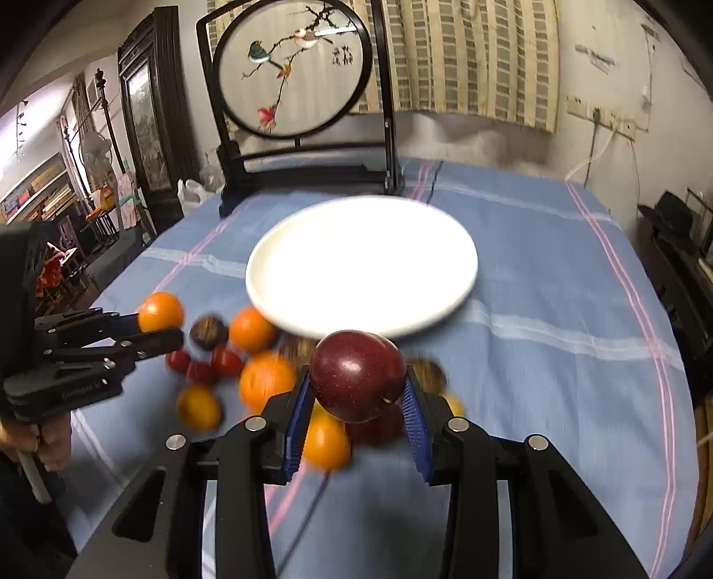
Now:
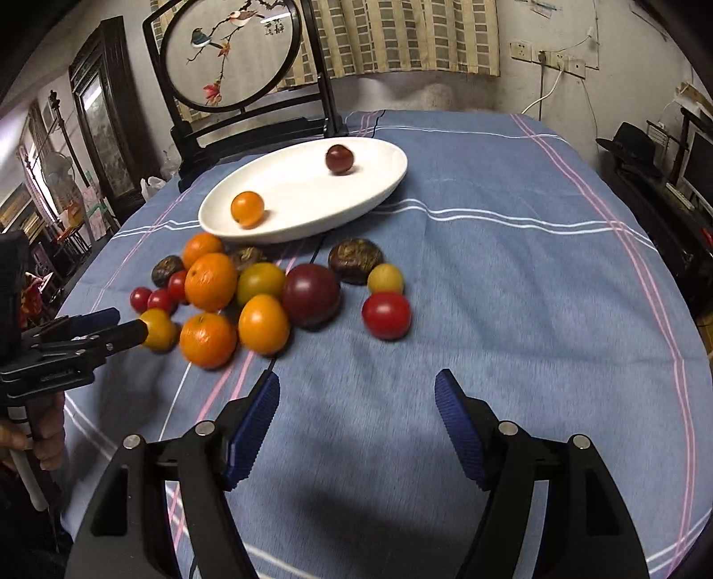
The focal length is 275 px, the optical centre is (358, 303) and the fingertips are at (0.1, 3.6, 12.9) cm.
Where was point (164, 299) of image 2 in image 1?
[206, 373]
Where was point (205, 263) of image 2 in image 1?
[264, 371]
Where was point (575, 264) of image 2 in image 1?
[612, 393]
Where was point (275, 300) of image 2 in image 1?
[337, 421]
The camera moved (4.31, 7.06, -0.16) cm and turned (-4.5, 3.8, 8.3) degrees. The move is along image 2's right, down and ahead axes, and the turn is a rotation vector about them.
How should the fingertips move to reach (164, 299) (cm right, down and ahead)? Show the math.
Match in image 1: (206, 373)
Lens distortion: too large to triangulate
Depth by eye ≈ 21.5 cm
Right of the camera ≈ -18.5 cm
Down from the camera ≈ -0.4 cm
Offset = (right, down, depth) - fingertips = (-18.5, -0.4, 21.5) - (0.1, 3.6, 12.9) = (-18.6, -4.0, 8.6) cm
Between the fingers? no
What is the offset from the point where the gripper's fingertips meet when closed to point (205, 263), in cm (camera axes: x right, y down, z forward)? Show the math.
Match in image 1: (264, 371)
Lens distortion: too large to triangulate
Depth by eye ≈ 17.3 cm
Right of the camera ≈ -10.9 cm
Down from the camera ≈ -2.8 cm
Offset = (right, down, depth) - fingertips = (-10.9, -2.8, 17.3) - (0.1, 3.6, 12.9) = (-11.0, -6.4, 4.4) cm
Between the fingers? no
